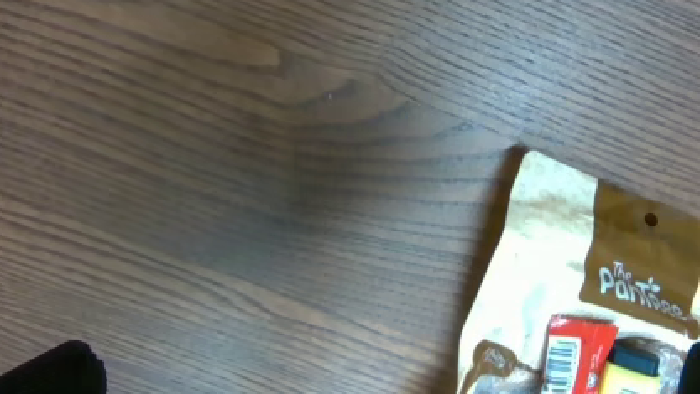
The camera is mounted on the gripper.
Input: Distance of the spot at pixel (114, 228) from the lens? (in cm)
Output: 29.9 centimeters
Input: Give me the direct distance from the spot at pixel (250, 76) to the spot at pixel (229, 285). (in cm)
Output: 11.4 centimeters
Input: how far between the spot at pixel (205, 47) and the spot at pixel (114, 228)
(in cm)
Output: 10.9 centimeters
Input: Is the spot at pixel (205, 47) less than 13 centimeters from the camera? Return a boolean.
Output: false
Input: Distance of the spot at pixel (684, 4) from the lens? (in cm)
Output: 25.7 centimeters
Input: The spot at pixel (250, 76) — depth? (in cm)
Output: 27.6 centimeters
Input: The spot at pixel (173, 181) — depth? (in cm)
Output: 29.1 centimeters
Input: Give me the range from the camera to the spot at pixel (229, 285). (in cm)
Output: 30.4 centimeters
